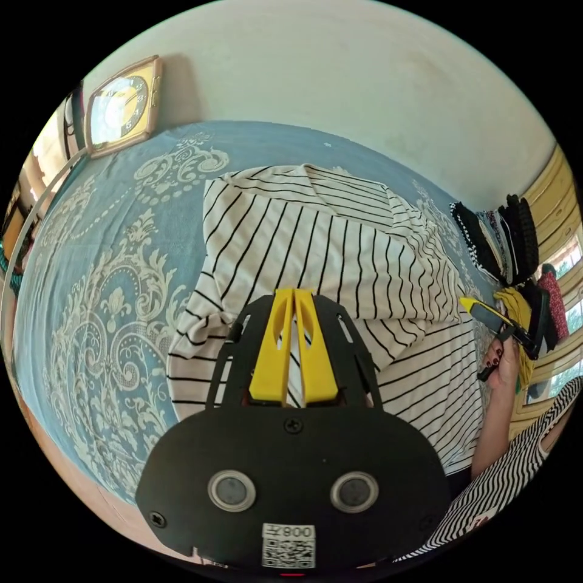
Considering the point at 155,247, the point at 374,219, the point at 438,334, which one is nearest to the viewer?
the point at 155,247

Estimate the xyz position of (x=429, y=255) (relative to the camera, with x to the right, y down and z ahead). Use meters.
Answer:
(0.371, -0.111, 0.370)

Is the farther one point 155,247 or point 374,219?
point 374,219

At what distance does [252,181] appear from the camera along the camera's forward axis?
0.321 meters

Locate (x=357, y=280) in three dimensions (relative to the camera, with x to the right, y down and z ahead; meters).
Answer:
(0.109, -0.028, 0.275)

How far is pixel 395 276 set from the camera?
29.9 cm

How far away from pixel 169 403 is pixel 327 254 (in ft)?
1.091

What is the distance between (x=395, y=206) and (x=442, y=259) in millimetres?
209

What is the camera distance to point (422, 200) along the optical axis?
1.704ft

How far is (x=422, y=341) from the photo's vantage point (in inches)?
10.68

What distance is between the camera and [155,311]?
0.673 feet

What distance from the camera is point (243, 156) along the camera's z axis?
36.3 centimetres

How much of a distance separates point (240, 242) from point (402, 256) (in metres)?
0.329

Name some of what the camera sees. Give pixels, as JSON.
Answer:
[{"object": "blue patterned bed sheet", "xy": [91, 273]}, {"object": "framed clock", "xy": [122, 106]}]

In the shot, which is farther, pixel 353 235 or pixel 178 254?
pixel 353 235

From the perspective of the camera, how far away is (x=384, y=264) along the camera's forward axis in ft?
0.988

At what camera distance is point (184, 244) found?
0.821 ft

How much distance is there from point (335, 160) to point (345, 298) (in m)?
0.487
